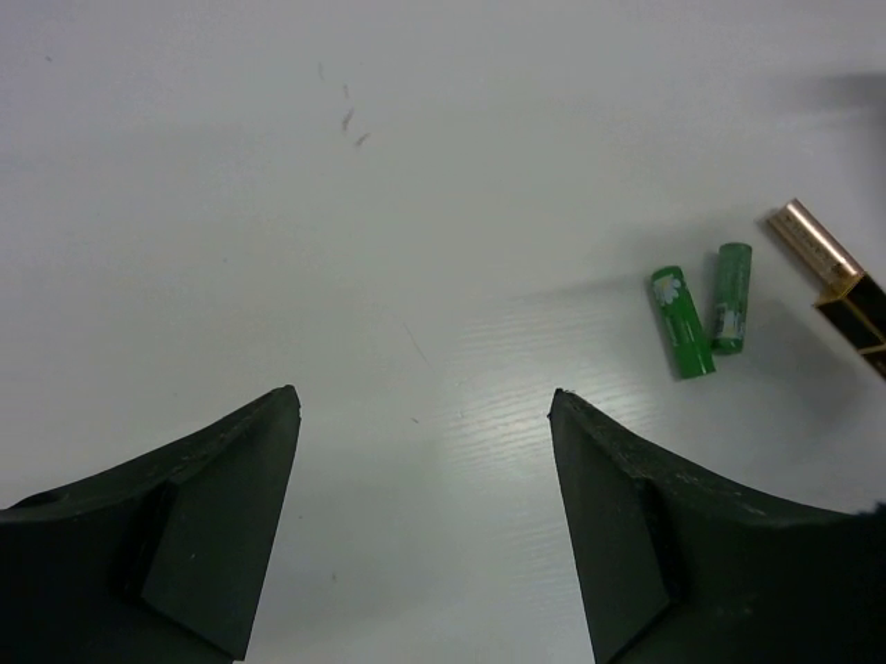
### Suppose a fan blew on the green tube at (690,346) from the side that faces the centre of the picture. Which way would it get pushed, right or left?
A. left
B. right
B. right

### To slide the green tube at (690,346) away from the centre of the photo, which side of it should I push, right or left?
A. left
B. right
A. left

